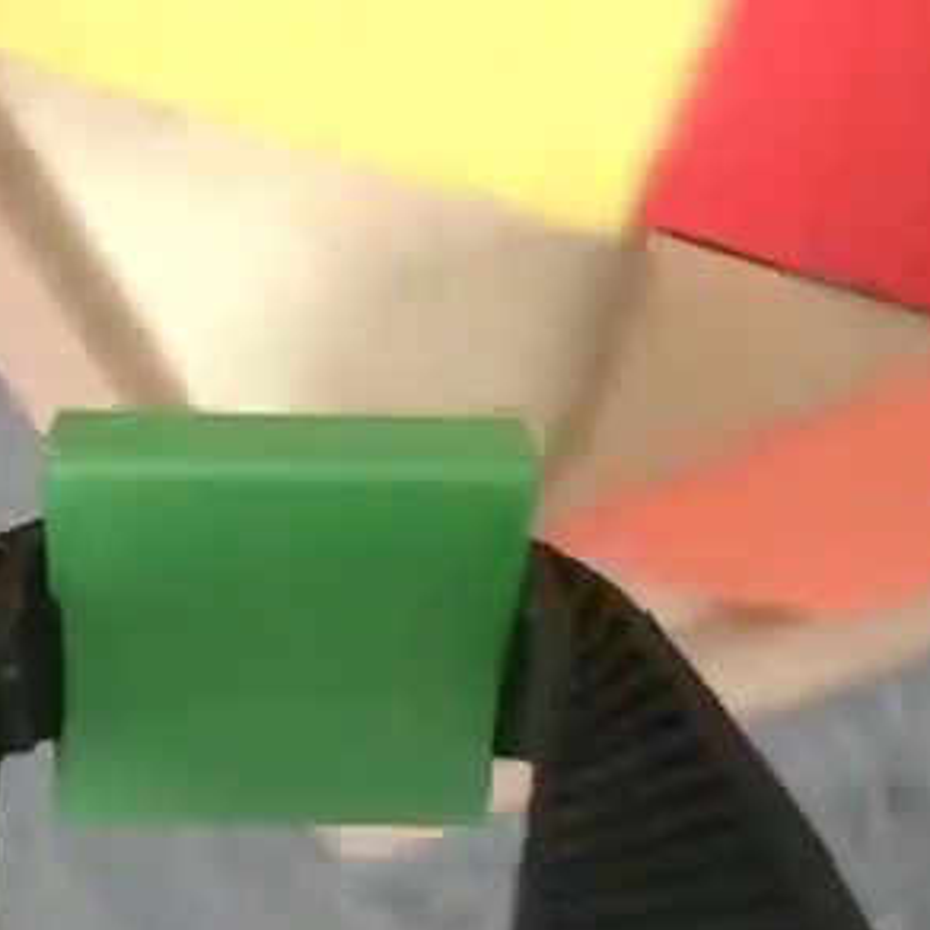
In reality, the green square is 0.038 metres wide.
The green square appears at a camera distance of 0.118 metres.
